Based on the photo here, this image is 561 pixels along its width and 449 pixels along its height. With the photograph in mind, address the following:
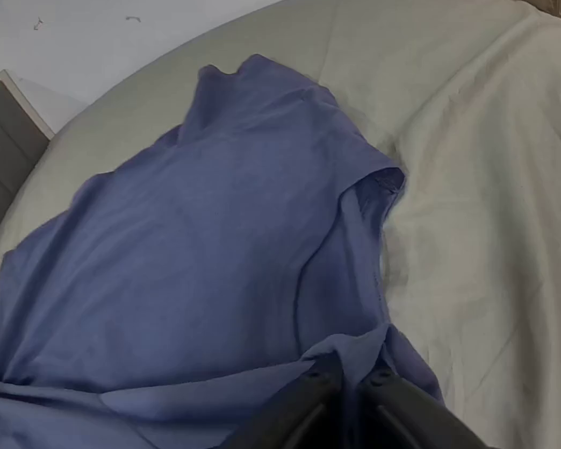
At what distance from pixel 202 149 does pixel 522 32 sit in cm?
40.9

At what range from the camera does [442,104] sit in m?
0.21

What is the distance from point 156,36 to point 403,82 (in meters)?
0.92

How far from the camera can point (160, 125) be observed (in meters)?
0.42

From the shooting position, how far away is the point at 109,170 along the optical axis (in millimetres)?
407

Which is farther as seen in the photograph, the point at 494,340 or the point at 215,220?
the point at 215,220

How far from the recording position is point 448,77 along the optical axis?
0.770 ft

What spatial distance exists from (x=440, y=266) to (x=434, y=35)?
32.3 cm

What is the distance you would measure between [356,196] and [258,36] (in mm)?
506

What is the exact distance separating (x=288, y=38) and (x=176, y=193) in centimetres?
34.6

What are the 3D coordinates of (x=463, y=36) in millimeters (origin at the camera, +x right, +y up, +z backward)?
(209, 234, -279)

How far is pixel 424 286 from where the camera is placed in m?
0.14

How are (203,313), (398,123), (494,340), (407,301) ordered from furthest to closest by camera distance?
(398,123)
(203,313)
(407,301)
(494,340)

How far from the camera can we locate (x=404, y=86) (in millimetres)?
248

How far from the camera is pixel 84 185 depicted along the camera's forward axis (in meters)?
0.37

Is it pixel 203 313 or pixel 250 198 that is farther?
pixel 250 198

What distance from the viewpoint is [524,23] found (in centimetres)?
26.0

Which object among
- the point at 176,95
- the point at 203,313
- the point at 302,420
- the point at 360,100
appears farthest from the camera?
the point at 176,95

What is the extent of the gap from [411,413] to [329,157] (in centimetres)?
18.0

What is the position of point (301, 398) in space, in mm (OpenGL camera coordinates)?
(4, -48, -76)

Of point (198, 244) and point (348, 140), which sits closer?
point (348, 140)

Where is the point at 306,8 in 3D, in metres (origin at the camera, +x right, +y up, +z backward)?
(0.033, 0.478, -0.574)

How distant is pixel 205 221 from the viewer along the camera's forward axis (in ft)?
0.79
